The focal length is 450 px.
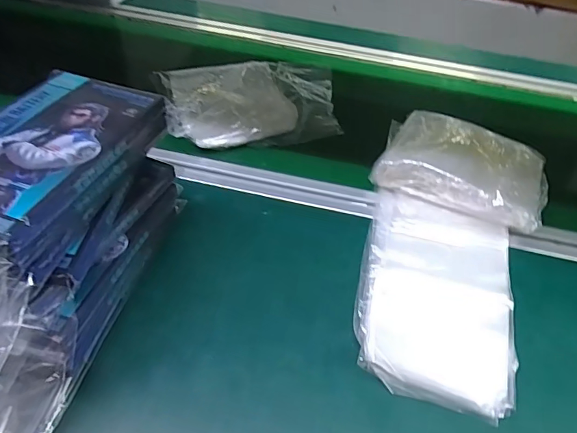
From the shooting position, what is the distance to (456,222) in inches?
18.04

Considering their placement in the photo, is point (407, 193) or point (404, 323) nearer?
point (404, 323)

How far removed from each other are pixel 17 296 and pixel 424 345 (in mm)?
291

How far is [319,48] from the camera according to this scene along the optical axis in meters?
0.746

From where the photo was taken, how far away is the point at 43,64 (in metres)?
0.746

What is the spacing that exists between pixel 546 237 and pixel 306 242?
0.847 ft

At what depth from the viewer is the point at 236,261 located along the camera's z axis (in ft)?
1.417

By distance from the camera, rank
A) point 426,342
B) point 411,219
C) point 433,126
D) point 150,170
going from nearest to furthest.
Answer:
point 426,342
point 150,170
point 411,219
point 433,126

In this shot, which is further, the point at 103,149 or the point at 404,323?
the point at 404,323

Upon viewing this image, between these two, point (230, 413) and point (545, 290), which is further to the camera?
point (545, 290)

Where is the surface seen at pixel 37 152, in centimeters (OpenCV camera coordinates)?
(-16.3, -4.2, 30.4)

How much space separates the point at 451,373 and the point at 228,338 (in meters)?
0.182

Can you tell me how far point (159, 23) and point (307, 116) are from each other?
408 millimetres

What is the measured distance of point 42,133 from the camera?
0.317 metres

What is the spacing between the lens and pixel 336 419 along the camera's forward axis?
0.329 m

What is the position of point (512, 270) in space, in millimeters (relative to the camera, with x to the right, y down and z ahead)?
(215, 52, 413)

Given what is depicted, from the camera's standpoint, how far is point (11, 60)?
70.8cm

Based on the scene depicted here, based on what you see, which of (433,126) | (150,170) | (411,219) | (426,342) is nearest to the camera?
(426,342)

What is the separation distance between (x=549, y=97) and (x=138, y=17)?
681 mm

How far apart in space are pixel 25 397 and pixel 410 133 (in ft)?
1.402

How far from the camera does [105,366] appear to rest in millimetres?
344

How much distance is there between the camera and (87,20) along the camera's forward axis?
0.770m

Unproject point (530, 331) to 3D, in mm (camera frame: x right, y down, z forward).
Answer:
(209, 100, 371)
